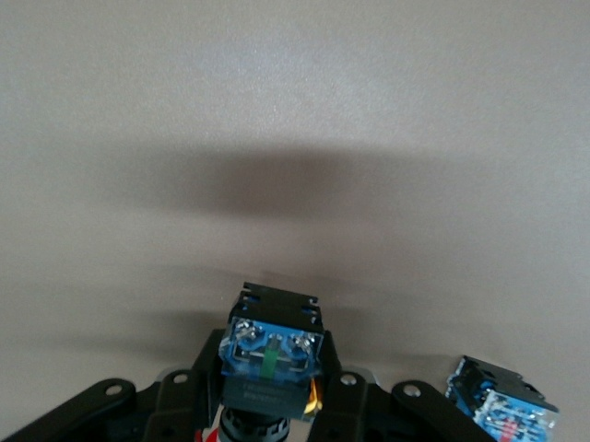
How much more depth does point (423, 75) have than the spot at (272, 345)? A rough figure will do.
3 cm
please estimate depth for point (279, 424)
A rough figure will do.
13 cm
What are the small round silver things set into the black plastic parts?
Screw heads
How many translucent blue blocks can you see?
Two
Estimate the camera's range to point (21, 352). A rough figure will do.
18 cm
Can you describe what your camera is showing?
Black gripper parts and two blocks of clear blue and black plastic, one with a green mark and one with a red mark, sit at the bottom of the view in front of a plain grey surface with soft shadows.
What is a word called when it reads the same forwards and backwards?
It is called a palindrome.
